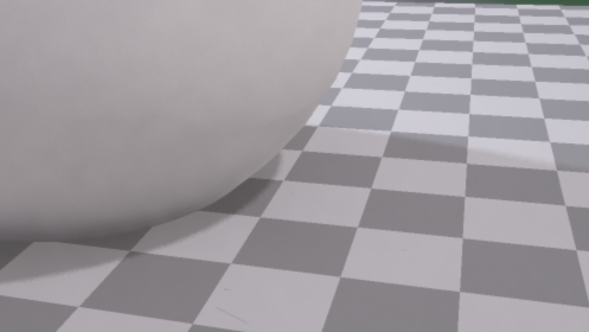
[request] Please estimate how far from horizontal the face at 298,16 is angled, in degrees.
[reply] about 84 deg
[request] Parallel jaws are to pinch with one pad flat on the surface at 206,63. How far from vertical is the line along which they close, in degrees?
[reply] about 77 deg
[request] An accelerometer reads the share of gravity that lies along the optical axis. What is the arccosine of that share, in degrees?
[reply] about 68 deg
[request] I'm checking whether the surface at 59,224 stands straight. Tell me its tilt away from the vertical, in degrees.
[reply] about 46 deg
